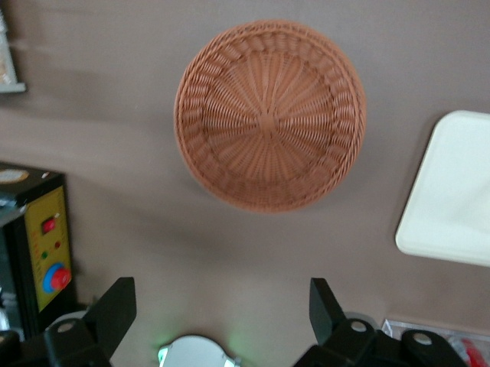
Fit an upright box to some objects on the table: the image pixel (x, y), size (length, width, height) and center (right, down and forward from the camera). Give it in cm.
- round wicker basket: [269, 115]; [28.2, 28.1, 5.6]; [3.6, -9.8, 48.1] cm

